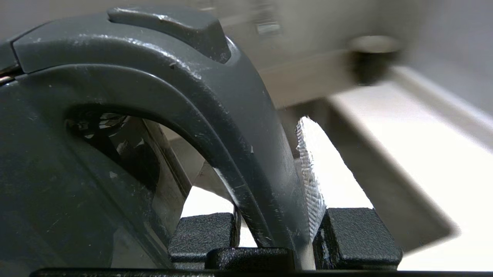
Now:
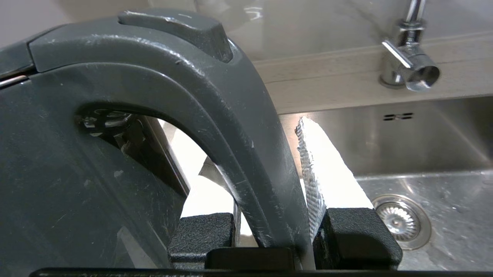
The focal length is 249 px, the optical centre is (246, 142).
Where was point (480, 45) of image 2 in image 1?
[270, 84]
